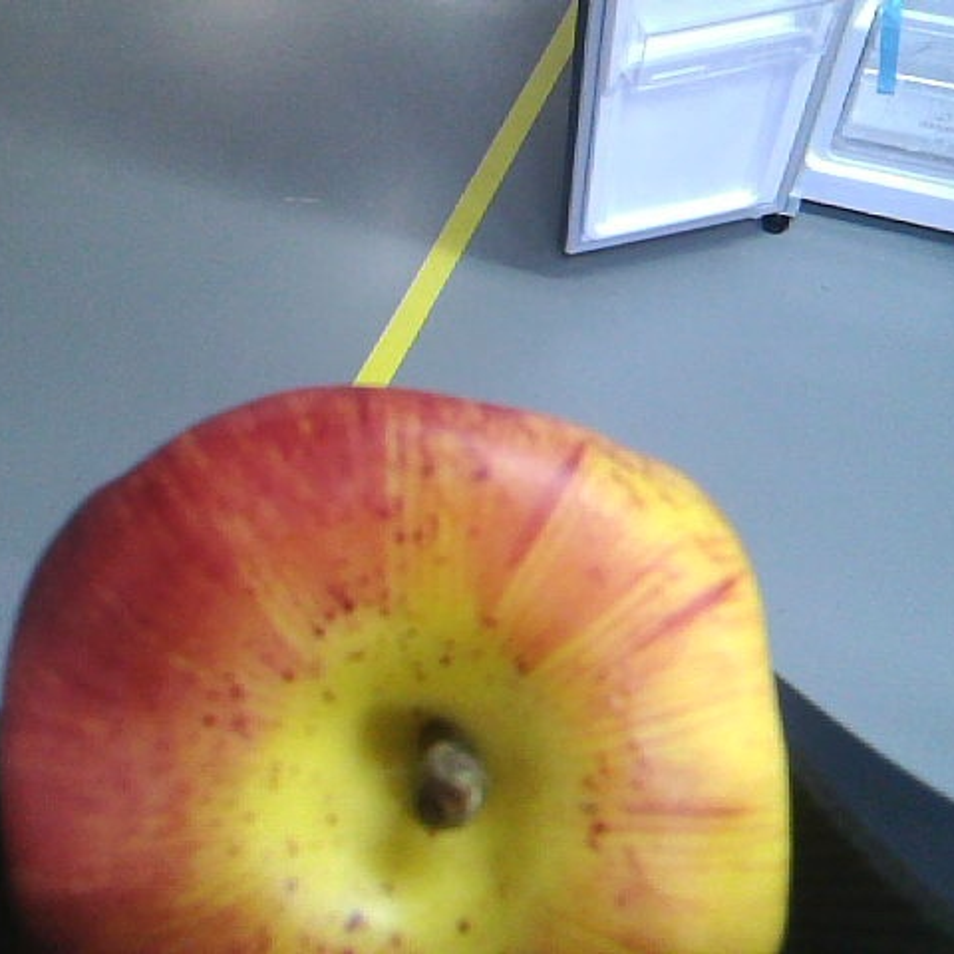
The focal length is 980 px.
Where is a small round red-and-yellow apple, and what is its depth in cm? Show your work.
Location: (386, 670)
Opposite edges: (8, 670), (770, 670)
Span in the image = 770 - 8 = 762 px
Real span ~ 6.8 cm
Depth = focal length * real span / span in the image = 980 * 6.8 / 762 = 8.7 cm
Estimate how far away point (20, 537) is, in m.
1.435
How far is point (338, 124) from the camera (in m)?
1.914
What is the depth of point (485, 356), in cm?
156.1
